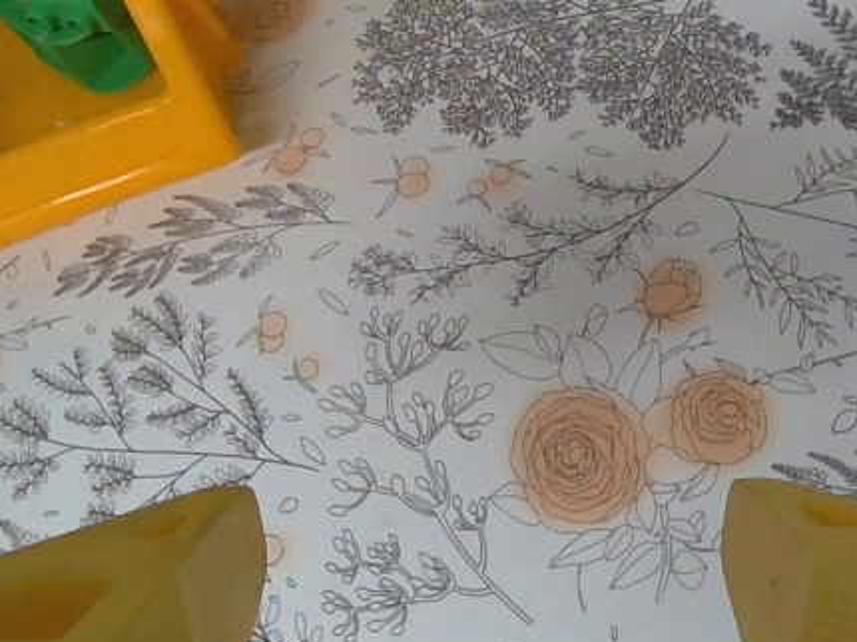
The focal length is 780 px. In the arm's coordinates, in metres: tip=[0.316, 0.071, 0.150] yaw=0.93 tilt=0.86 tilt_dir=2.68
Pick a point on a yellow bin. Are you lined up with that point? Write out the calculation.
Yellow bin: at (62, 172)
Spot straight below the gripper: (592, 538)
Error right in the image ≈ -0.158 m
Error up in the image ≈ 0.111 m
Image right, in the arm's axes = (cos(yaw), sin(yaw)) = (cos(0.93), sin(0.93)) = (0.598, 0.802)
Image up, in the arm's axes = (-sin(yaw), cos(yaw)) = (-0.802, 0.598)
Move = error right · image right + error up · image up = -0.158 · (0.598, 0.802) + 0.111 · (-0.802, 0.598) = (-0.184, -0.060) m
Goal = tip + move = (0.316, 0.071) + (-0.184, -0.060) = (0.132, 0.011) m
Length of the move = √((-0.184)² + (-0.060)²) = 0.194 m
Lined up (within 0.02 m)? 0.194 ≥ 0.02, so no
